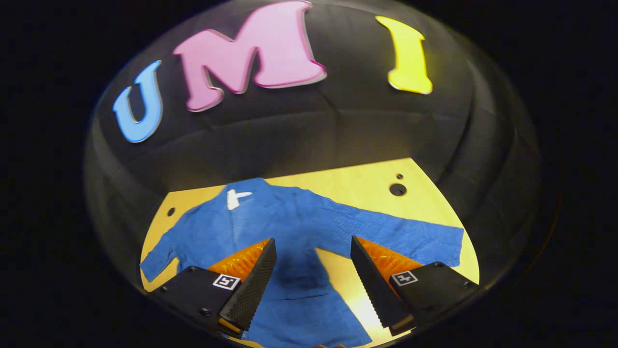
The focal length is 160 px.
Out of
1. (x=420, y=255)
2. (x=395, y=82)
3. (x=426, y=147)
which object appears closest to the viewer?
(x=420, y=255)

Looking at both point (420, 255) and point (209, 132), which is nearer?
point (420, 255)

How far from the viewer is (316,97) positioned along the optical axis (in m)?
0.348

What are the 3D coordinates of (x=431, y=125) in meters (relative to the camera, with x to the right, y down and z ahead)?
(0.466, -0.227, 0.423)

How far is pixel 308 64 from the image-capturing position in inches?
10.52

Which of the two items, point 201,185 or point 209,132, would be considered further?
point 201,185

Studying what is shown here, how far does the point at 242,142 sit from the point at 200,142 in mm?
157

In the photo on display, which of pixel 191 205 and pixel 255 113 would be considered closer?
pixel 255 113

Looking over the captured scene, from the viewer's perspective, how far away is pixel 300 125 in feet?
1.368

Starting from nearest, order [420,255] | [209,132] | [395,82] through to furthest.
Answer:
1. [420,255]
2. [395,82]
3. [209,132]

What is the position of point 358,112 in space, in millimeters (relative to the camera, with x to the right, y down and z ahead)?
(137, -212, 392)

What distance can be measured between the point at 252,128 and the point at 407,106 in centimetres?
48.4

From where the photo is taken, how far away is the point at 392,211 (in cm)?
38.3

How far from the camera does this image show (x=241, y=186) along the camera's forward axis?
1.783 feet

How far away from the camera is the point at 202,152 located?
0.443 meters

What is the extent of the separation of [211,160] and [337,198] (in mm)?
464

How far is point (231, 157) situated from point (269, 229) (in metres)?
0.302

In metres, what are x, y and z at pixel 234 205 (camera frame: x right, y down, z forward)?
(-0.257, 0.107, 0.475)

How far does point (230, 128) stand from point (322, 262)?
1.544 feet

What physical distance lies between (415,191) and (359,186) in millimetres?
196

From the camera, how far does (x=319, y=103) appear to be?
36.4 cm

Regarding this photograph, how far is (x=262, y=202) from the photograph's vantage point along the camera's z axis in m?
0.467

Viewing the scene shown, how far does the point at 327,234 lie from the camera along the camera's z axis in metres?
0.362
